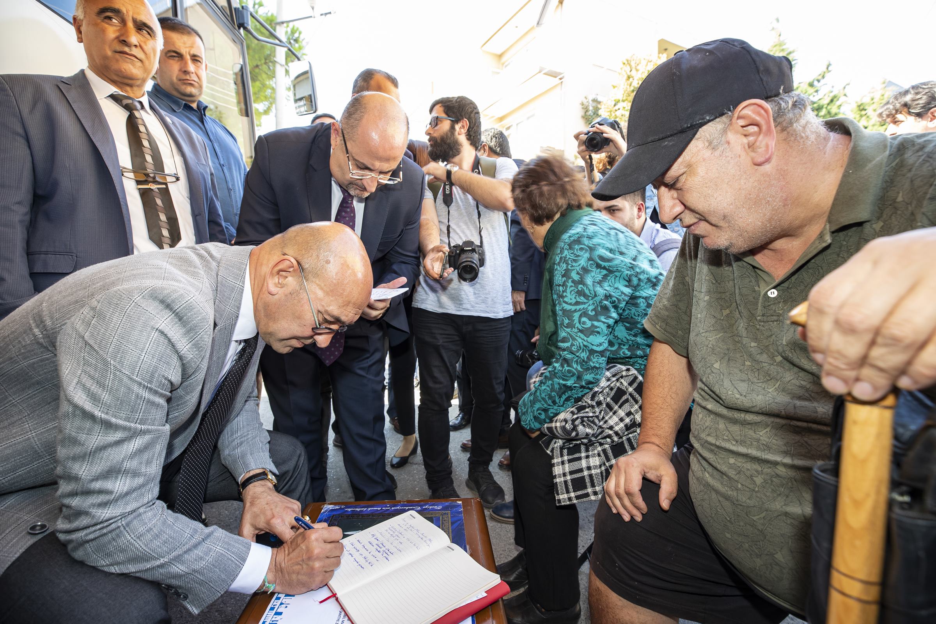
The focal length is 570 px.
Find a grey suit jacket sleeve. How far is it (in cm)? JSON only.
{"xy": [135, 440], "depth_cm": 83.8}
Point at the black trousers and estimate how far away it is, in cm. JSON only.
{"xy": [543, 524], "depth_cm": 122.8}
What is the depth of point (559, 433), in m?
1.206
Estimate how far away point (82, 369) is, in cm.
81.3
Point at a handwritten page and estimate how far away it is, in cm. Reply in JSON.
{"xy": [385, 549], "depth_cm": 96.4}
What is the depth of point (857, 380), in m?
0.498
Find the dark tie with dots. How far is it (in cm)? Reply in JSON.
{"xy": [209, 437], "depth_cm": 110.1}
